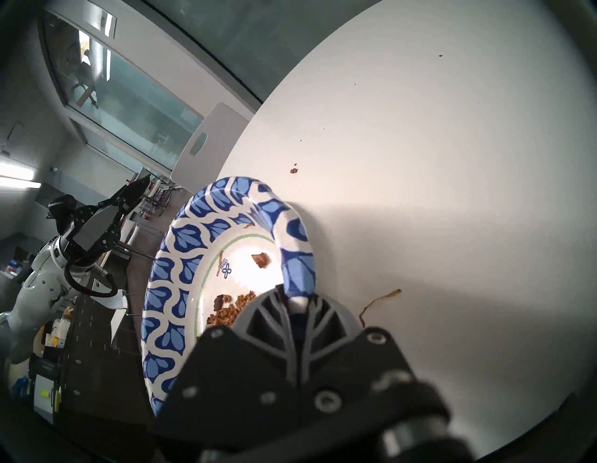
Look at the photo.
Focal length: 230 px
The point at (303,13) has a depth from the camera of 685 mm.
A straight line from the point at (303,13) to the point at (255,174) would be 699 mm long.
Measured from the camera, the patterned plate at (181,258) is 192 mm away.
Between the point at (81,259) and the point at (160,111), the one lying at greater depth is the point at (160,111).
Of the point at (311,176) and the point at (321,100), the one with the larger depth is the point at (321,100).
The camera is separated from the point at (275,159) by 418 mm.
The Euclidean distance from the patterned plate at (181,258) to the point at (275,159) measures 280 mm.
